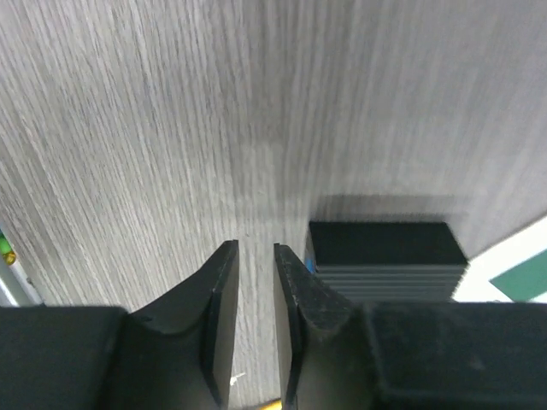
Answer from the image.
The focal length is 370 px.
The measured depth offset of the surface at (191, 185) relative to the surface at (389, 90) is 2.2 centimeters.
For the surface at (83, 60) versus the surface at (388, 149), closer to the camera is the surface at (83, 60).
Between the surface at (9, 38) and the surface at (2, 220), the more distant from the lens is the surface at (2, 220).
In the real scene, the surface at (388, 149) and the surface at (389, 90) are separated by 2.5 centimeters, point to point.
